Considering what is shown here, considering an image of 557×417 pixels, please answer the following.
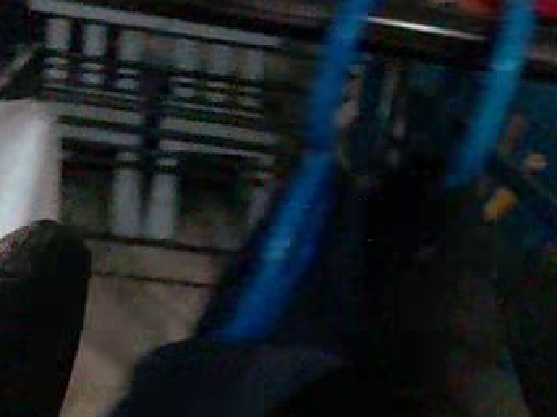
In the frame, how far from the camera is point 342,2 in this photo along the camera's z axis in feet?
0.655

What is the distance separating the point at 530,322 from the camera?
9.7 centimetres

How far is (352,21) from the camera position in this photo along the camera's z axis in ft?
0.642

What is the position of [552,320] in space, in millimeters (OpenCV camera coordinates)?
(37, 16, 91)

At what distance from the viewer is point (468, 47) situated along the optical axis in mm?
207

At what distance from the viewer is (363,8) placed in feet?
0.645

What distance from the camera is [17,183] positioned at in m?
0.311

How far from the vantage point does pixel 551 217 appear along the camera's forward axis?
63.3 cm

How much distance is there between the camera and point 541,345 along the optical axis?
0.310 feet

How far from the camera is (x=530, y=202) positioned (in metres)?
0.665
